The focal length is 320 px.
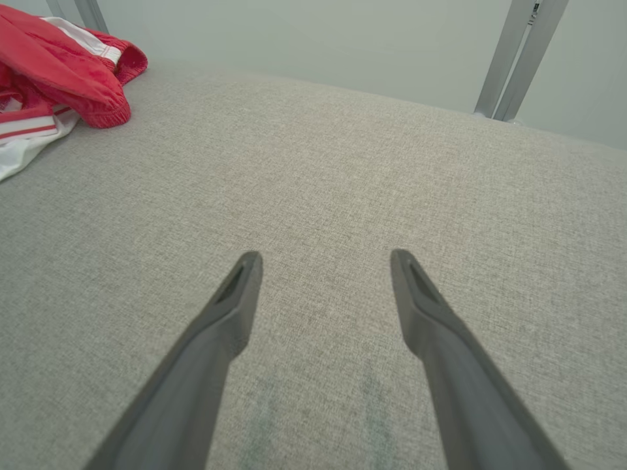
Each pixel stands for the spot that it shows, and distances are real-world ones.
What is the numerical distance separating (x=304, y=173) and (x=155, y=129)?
0.166 metres

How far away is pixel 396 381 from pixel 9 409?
20.2 centimetres

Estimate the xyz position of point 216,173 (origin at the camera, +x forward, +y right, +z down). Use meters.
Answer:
(0.264, -0.079, -0.050)

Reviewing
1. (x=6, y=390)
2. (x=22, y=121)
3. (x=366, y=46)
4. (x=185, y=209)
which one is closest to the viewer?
(x=6, y=390)

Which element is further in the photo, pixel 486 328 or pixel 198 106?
pixel 198 106

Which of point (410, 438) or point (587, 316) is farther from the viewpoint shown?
point (587, 316)

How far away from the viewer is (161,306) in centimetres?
18.8

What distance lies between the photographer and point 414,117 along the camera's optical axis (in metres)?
0.338

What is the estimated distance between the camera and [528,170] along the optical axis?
0.884ft

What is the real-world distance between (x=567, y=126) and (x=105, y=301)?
0.732 metres

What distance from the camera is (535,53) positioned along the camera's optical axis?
518 millimetres

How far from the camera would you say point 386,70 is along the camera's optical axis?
637 millimetres

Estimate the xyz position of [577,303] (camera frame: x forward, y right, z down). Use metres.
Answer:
(0.182, 0.152, 0.039)

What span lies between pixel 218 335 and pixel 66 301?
0.577 feet

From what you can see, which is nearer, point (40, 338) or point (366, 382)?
point (366, 382)

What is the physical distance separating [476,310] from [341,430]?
0.098 m

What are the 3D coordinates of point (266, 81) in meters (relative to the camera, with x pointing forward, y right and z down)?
(0.406, -0.059, -0.194)

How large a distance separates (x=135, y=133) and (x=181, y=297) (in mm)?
203

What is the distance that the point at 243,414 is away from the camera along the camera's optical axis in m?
0.153

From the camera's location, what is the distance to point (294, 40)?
26.46 inches

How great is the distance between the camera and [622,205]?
0.240 m

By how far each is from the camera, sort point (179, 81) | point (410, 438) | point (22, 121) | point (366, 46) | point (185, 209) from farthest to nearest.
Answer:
point (366, 46) → point (179, 81) → point (22, 121) → point (185, 209) → point (410, 438)

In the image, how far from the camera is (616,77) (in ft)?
1.604
